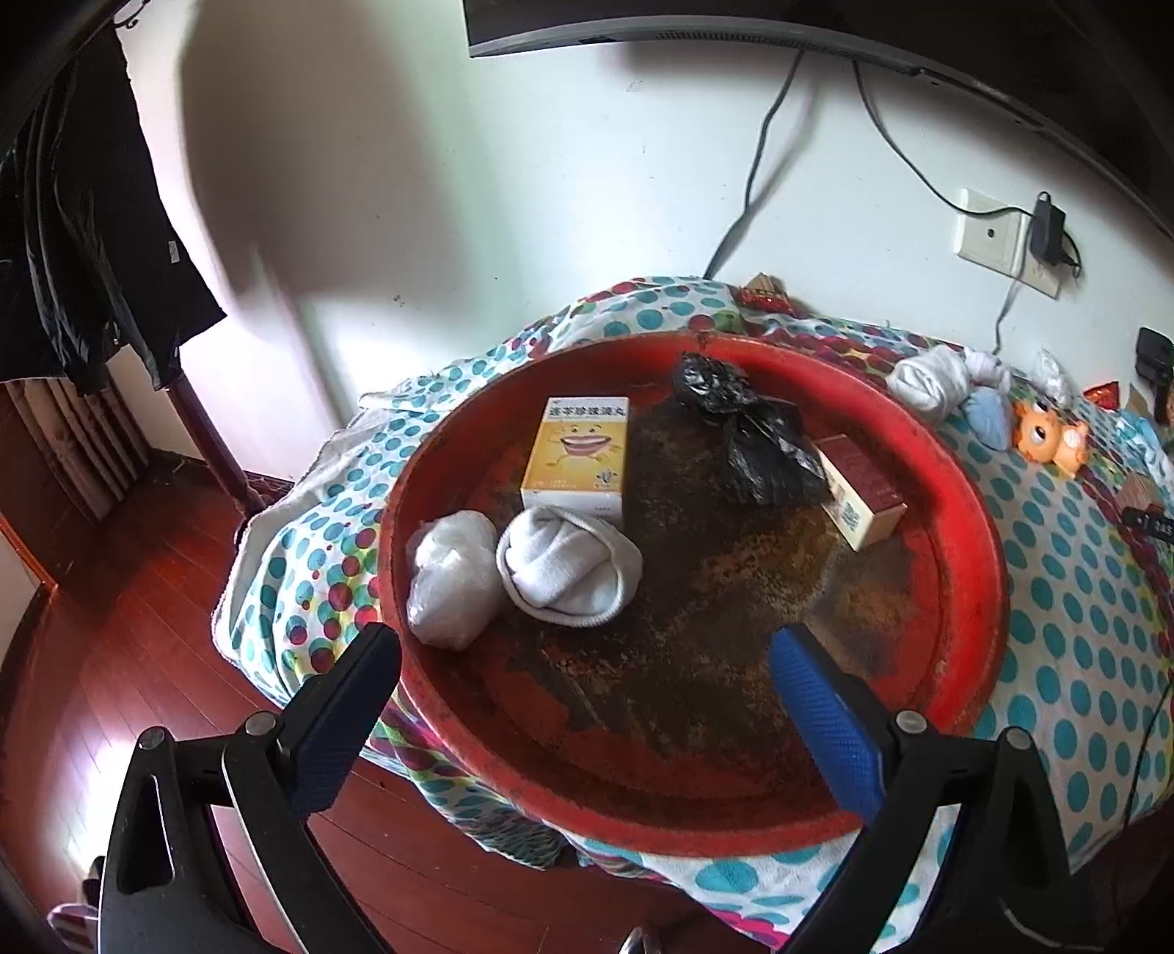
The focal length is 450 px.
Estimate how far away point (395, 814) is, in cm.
60.9
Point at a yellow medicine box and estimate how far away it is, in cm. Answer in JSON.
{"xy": [577, 459], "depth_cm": 23.7}
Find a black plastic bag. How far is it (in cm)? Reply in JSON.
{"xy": [772, 465], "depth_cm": 23.7}
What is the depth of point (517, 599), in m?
0.184
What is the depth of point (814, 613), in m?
0.192
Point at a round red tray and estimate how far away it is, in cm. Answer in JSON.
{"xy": [646, 730], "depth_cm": 16.3}
